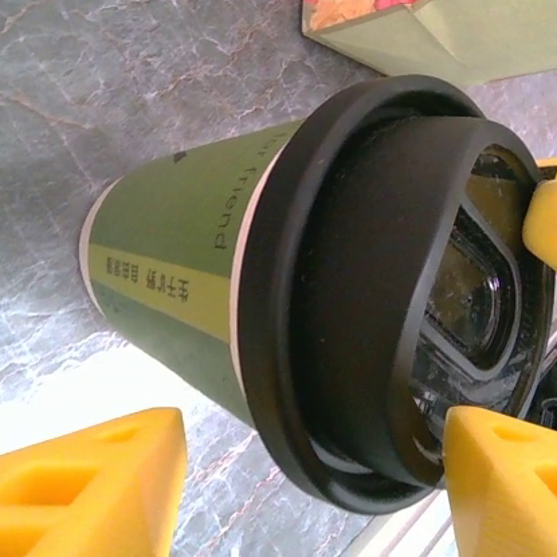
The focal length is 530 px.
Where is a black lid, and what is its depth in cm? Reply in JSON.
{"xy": [369, 224], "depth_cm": 8.6}
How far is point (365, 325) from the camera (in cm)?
8.2
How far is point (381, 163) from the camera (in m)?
0.09
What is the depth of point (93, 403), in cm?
17.2
